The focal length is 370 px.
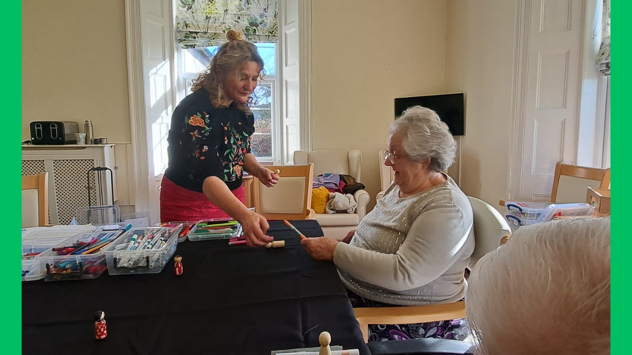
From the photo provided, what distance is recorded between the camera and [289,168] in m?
2.40

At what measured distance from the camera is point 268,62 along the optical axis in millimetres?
4516

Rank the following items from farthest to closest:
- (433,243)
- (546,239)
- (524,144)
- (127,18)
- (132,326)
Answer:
(127,18) > (524,144) > (433,243) > (132,326) > (546,239)

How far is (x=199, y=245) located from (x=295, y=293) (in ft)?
1.75

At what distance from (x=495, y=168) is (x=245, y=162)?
2544mm

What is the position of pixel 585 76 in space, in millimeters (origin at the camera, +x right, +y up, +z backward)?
(1957, 737, -2719)

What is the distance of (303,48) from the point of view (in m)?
4.18

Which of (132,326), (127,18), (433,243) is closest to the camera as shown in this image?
(132,326)

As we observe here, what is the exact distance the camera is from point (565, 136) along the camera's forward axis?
286 cm

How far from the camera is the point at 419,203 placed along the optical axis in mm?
1235

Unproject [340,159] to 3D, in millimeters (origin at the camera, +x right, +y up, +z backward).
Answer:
(271, 195, -4152)

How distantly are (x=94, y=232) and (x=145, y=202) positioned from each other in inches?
114

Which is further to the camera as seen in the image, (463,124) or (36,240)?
(463,124)

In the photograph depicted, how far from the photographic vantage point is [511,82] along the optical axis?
3.11 m

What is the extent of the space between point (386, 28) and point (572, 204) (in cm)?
288

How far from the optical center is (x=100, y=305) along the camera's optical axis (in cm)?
86

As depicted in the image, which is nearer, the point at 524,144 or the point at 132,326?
the point at 132,326

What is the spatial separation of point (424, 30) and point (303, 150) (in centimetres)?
197

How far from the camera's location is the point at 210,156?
4.39 feet

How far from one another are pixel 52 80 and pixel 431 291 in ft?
13.8

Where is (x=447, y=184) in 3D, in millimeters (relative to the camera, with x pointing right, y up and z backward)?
(449, -25, -1282)

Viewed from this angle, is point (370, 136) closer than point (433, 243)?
No

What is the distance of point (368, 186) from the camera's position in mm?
4453
